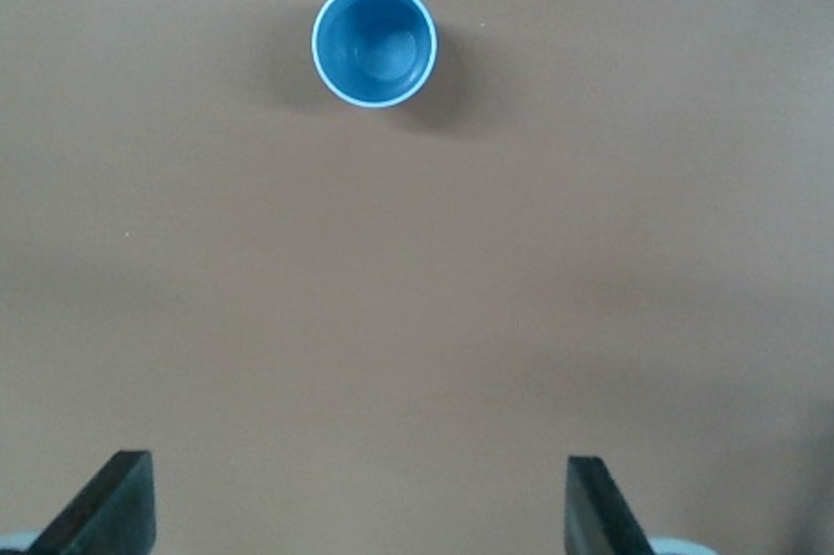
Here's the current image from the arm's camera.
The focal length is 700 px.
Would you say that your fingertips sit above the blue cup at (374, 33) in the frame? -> no
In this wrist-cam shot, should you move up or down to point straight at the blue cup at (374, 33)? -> up
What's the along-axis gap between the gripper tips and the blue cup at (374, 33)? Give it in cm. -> 39.5
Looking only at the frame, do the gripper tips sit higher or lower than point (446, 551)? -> higher
